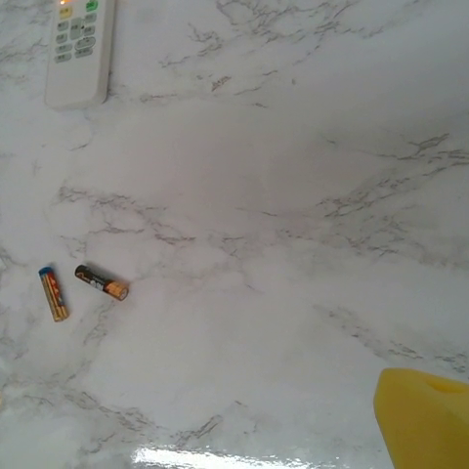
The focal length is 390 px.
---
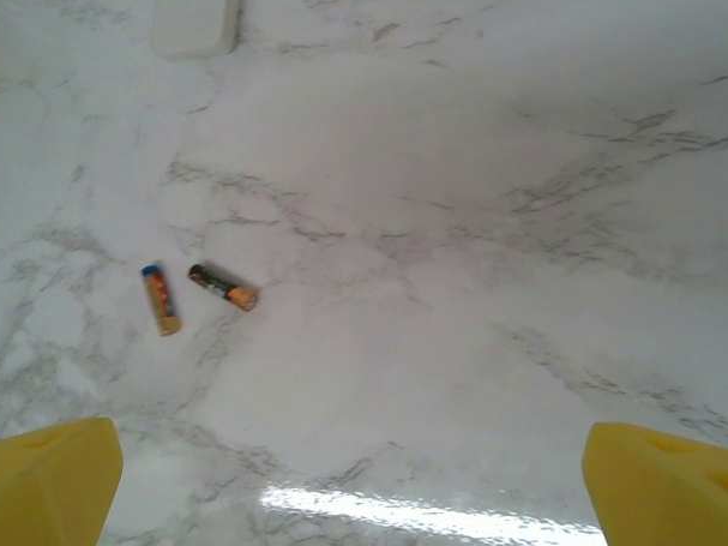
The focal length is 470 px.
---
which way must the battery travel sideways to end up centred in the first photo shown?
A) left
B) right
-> B
